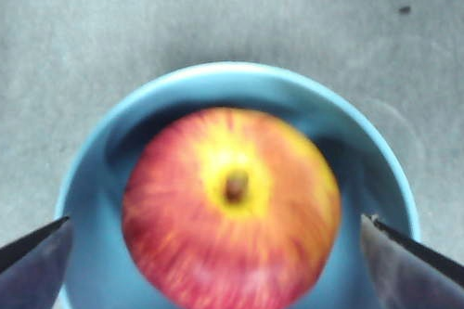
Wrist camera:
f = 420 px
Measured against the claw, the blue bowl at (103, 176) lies left.
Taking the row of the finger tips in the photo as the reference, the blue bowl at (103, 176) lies above it.
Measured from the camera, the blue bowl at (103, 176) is 159 millimeters away.
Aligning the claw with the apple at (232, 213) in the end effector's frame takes 3 millimeters to the right and 6 millimeters up.
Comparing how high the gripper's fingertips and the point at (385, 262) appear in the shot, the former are higher.
